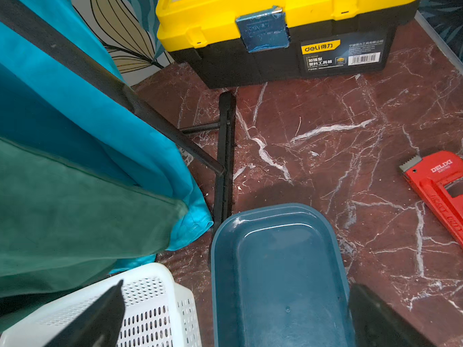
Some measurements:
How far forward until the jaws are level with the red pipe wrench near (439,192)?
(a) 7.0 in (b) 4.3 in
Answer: (a)
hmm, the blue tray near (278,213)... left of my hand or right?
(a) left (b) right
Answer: (b)
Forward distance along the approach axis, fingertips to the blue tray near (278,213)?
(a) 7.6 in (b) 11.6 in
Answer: (a)
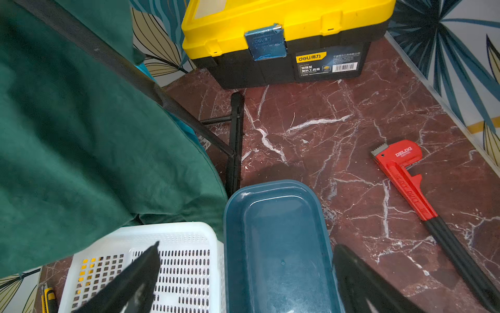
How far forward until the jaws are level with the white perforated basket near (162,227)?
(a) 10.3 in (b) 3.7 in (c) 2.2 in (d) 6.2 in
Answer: (d)
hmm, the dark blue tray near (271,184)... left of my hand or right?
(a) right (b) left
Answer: (a)
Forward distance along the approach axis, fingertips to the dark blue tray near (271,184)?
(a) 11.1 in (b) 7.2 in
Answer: (b)
